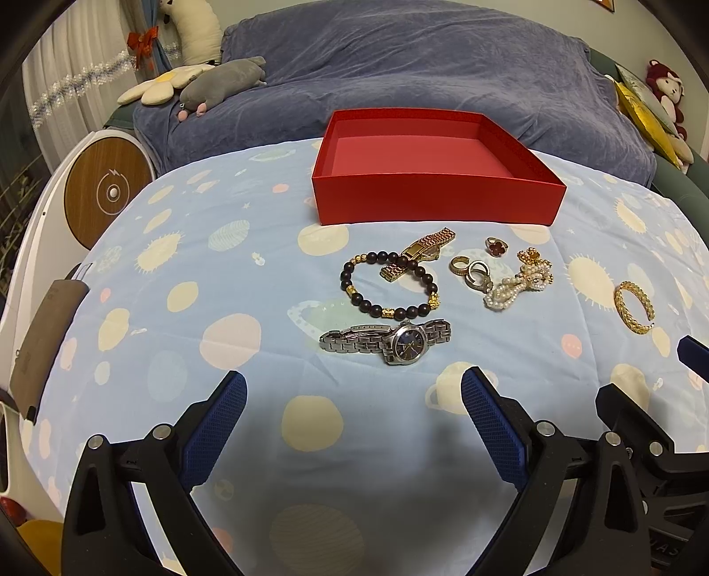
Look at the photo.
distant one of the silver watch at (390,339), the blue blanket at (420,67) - The blue blanket.
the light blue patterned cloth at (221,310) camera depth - 19.2 centimeters.
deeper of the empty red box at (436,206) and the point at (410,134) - The point at (410,134).
